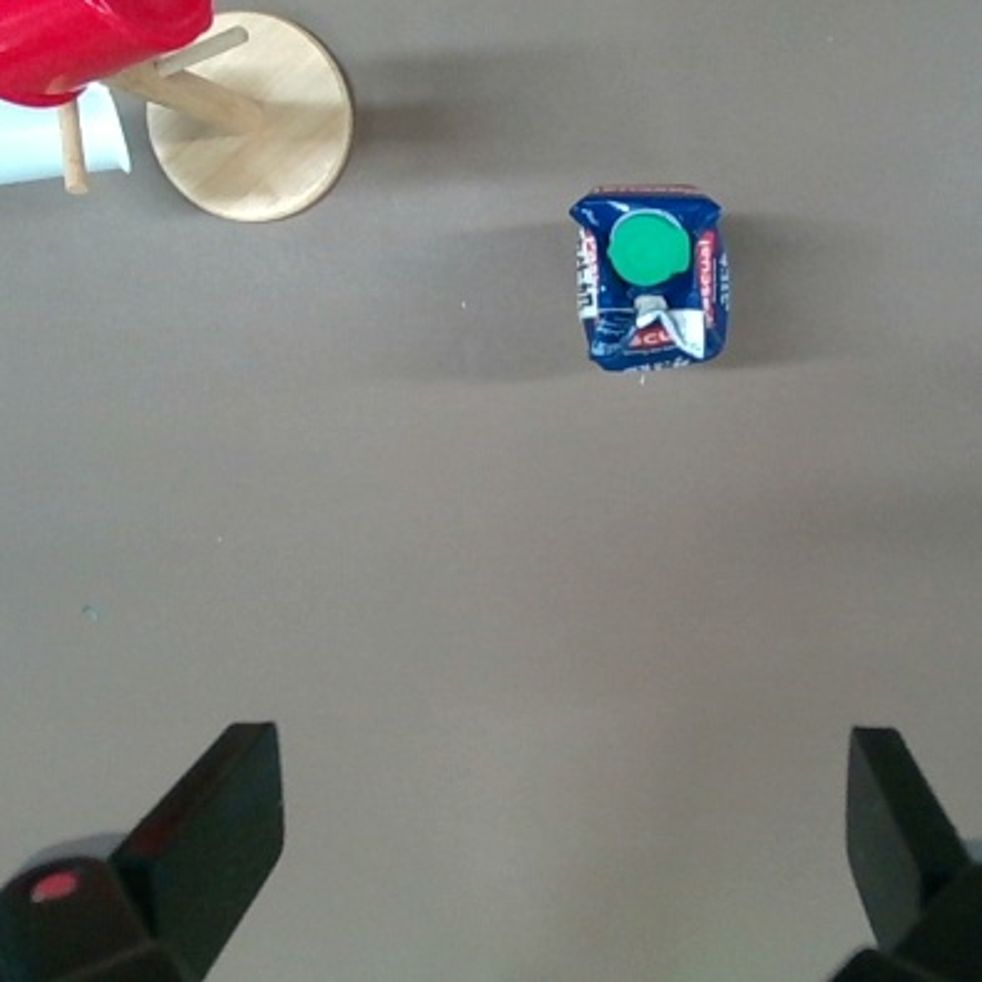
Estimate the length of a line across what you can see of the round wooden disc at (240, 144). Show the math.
Actual size ≈ 12.5 cm
Endpoints: (196, 204), (317, 43)
Size in the image = √((317 − 196)² + (204 − 43)²) = 201 px
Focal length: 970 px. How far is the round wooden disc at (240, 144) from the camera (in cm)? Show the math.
Depth = focal length × actual size ÷ size in the image = 970 × 12.5 ÷ 201 = 60.3 cm
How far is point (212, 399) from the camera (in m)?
0.627
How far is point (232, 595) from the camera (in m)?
0.647
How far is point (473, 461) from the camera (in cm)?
63.0
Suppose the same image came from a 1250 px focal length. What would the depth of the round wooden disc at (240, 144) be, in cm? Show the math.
Depth = focal length × actual size ÷ size in the image = 1250 × 12.5 ÷ 201 = 77.7 cm
